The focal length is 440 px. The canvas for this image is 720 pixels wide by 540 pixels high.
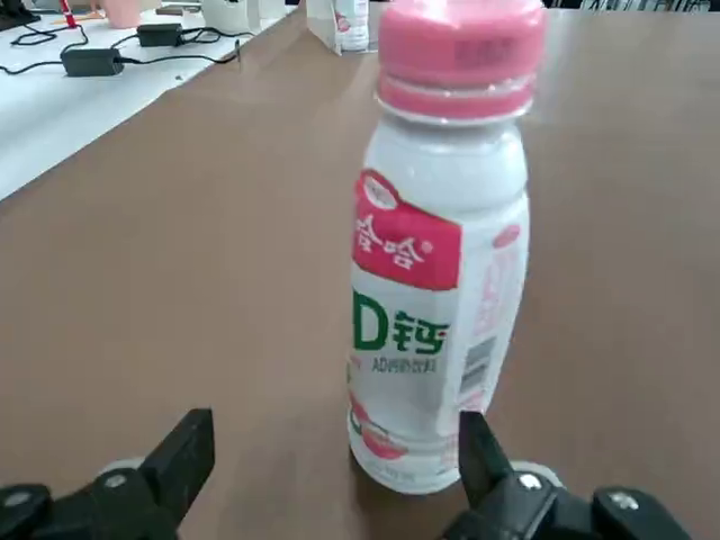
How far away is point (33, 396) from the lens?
0.26 meters

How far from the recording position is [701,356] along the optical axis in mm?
273

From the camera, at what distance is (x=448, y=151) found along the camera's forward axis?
109 millimetres

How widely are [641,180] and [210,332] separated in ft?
1.43

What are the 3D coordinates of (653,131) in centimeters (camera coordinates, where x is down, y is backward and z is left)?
(-17.8, -53.0, -35.7)

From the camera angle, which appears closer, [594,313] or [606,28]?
[594,313]

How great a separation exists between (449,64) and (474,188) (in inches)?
1.21

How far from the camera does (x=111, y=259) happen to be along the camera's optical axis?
352mm

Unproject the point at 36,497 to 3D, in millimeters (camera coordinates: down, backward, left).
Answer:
(50, -97, 73)

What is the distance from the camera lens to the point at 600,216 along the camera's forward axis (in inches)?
15.47

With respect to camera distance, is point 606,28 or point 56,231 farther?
point 606,28

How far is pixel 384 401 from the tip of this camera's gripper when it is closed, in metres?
0.02

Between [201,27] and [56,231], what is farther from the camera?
[201,27]

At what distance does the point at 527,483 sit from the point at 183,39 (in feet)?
3.44

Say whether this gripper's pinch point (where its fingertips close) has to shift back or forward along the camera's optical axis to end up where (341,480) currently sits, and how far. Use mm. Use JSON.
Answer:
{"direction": "forward", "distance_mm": 62}

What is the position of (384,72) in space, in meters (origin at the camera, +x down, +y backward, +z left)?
(-0.051, -0.109, -0.006)

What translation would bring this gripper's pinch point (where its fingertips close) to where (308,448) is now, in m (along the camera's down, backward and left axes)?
(0.041, -0.075, 0.020)

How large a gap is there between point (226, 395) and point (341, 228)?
179mm

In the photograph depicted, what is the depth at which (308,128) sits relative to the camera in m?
0.54

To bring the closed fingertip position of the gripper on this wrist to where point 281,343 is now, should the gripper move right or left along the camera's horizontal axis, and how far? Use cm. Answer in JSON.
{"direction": "left", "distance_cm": 4.4}

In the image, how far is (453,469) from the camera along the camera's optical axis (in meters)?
0.20

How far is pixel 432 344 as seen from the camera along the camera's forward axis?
0.454 ft

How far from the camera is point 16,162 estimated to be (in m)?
0.49

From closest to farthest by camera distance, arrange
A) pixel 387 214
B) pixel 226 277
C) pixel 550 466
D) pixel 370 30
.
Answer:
pixel 387 214
pixel 550 466
pixel 226 277
pixel 370 30

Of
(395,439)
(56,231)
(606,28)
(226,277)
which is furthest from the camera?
(606,28)

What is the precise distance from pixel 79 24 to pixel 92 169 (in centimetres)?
82.1

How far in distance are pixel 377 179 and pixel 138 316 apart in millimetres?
248
